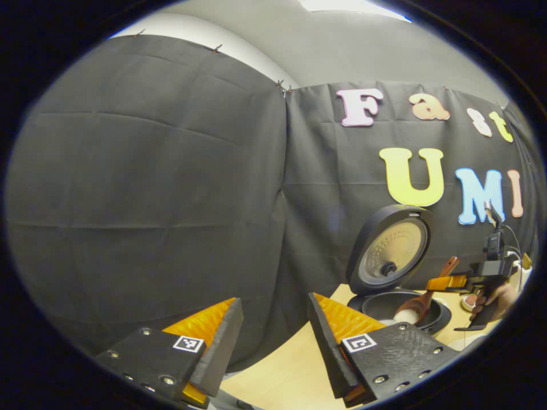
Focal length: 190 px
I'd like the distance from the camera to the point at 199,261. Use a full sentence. Seen from the camera, the point at 199,261 lies at a depth of 24.0in.
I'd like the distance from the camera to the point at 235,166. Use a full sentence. Seen from the camera, the point at 235,166 lies at a depth of 30.5in.
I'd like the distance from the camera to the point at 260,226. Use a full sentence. Seen from the camera, the point at 260,226 lies at a depth of 33.7in.
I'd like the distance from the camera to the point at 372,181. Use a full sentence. Seen from the camera, the point at 372,181 lies at a depth of 30.8in.
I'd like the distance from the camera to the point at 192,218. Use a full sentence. Seen from the camera, the point at 192,218 lies at a depth of 24.0in.
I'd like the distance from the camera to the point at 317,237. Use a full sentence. Seen from the camera, the point at 317,237 lies at a depth of 35.2in.
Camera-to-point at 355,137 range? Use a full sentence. The point at 355,137 appears at a camera distance of 33.8in.
